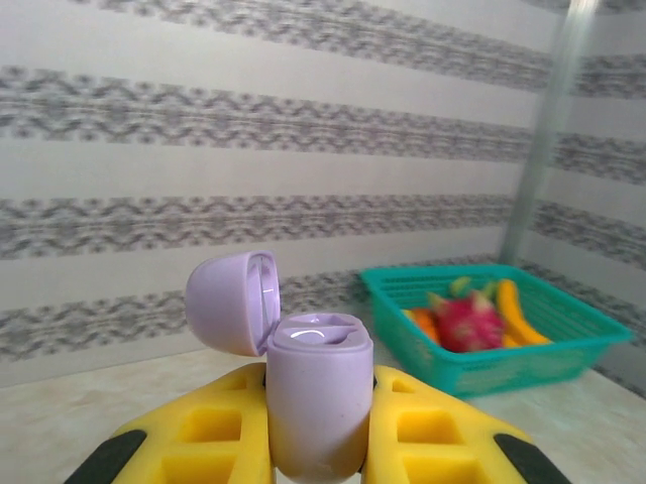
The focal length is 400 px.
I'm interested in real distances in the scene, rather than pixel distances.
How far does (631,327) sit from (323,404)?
2.725ft

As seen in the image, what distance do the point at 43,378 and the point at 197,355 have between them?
0.193 meters

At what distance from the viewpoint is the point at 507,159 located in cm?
78.5

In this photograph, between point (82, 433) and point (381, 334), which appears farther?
point (381, 334)

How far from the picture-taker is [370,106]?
1.959ft

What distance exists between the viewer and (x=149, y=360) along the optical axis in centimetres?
56.4

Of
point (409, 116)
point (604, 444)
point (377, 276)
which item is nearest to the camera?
point (604, 444)

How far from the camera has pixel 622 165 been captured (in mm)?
679

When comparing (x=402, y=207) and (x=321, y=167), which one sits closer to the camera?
(x=321, y=167)

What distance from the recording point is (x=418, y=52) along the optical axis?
1.979 ft

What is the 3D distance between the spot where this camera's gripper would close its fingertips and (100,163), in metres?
0.456

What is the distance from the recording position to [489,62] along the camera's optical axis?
26.62 inches

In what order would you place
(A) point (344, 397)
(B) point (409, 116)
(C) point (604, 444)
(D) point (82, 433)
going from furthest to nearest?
(B) point (409, 116), (C) point (604, 444), (D) point (82, 433), (A) point (344, 397)

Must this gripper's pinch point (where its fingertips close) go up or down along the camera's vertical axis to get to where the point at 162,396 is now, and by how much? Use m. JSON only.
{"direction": "down", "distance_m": 0.158}

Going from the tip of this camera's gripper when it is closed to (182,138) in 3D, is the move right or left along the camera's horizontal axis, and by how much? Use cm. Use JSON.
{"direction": "left", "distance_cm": 16.5}

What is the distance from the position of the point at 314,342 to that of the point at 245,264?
2.2 centimetres

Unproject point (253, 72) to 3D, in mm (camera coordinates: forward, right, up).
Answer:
(499, -79, 219)

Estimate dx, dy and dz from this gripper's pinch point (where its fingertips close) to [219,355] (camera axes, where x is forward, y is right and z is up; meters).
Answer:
(0.500, -0.146, -0.131)

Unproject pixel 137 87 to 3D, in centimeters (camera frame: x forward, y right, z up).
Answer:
(44.4, -20.1, 17.8)

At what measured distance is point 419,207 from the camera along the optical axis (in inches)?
28.20

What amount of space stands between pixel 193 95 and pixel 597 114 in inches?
27.40

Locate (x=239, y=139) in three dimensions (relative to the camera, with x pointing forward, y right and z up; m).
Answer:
(0.521, -0.100, 0.139)

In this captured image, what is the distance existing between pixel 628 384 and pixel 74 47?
37.97 inches

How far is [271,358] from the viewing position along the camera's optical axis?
0.076 meters

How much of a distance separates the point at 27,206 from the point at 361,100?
449mm

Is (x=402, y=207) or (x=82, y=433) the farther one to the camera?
(x=402, y=207)

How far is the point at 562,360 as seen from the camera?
569 millimetres
